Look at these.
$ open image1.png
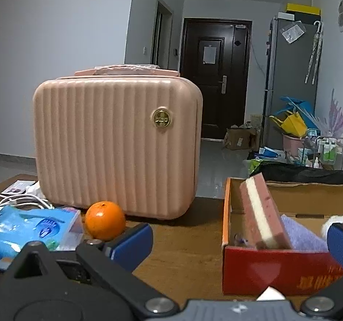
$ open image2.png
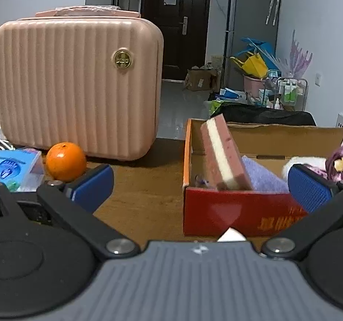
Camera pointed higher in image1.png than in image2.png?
Yes
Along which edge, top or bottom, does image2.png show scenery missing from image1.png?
Bottom
